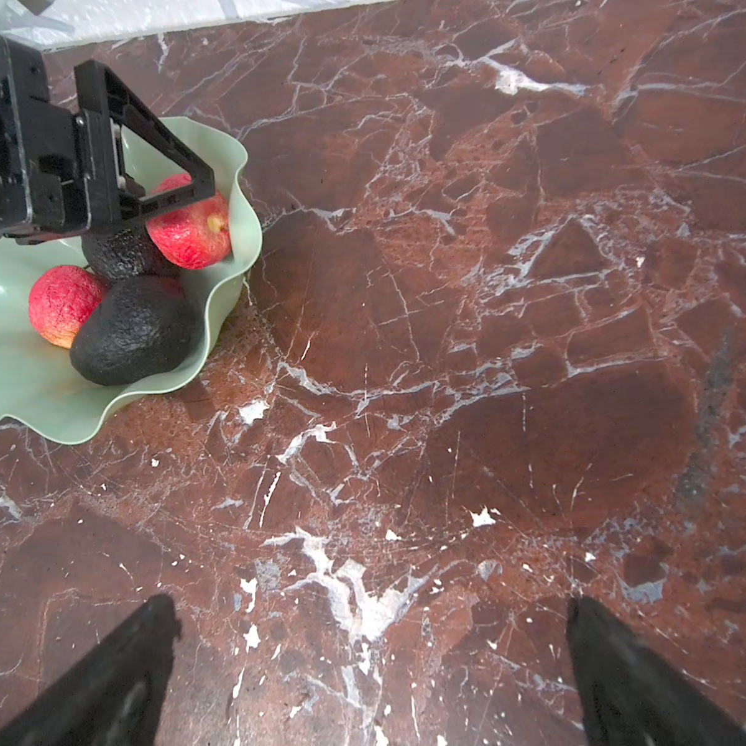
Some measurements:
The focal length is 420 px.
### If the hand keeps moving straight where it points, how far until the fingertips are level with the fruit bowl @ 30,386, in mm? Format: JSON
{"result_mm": 191}

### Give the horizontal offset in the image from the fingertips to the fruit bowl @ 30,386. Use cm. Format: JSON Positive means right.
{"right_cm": -22.3}

